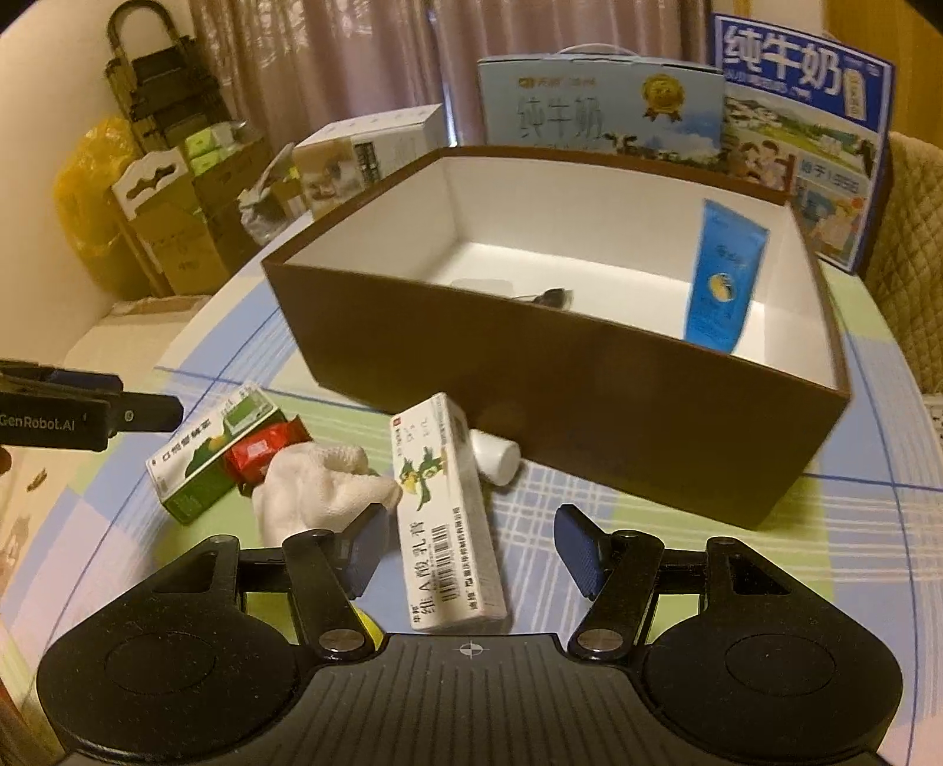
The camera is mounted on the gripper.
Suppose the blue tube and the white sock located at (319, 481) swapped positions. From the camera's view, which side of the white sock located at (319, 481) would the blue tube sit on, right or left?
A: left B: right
A

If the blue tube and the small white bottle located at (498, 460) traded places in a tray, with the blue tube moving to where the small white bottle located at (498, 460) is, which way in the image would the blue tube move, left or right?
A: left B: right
A

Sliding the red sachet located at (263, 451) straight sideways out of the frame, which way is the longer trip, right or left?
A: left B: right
B

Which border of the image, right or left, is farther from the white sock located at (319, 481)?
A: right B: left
A

